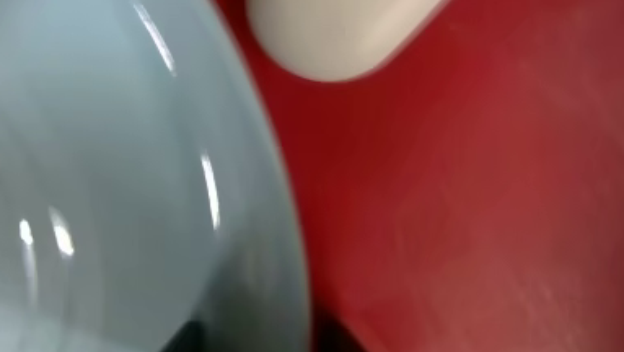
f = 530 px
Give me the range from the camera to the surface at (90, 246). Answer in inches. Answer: 3.4 inches
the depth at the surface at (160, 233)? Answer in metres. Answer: 0.084 metres
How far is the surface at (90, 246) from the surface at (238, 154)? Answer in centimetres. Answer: 3.0 centimetres
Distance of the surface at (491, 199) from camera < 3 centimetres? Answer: no
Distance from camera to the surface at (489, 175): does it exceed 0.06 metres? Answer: yes
